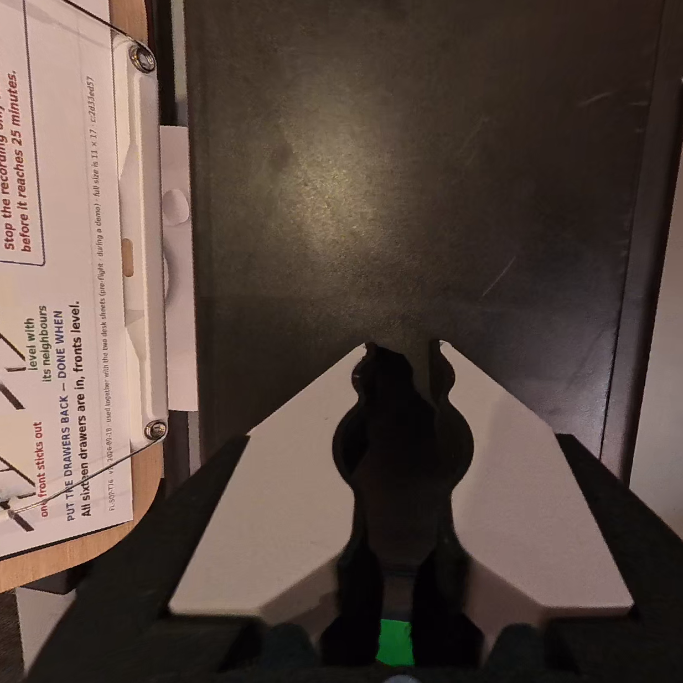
How far would I have to move to get from the surface at x=530, y=154 to the surface at x=6, y=677 in a straight line? A rough figure will do. Answer: Looks like 184 cm.
How far is it from the surface at x=599, y=475 over to the surface at x=24, y=206? A rough figure will do. Answer: 26 cm or so.
please estimate depth for the surface at x=530, y=154
A rough figure will do. Answer: 14 cm, roughly.
What distance separates the surface at x=6, y=677 from the camera? A rough figure will do. Answer: The depth is 131 cm.
Between the surface at x=660, y=35 and the surface at x=238, y=248, what's the distance? A rough figure will do. Answer: Looks like 15 cm.
Can you tell how far the surface at x=599, y=475 is from the camera? A rough figure will do. Answer: That's 8 cm.
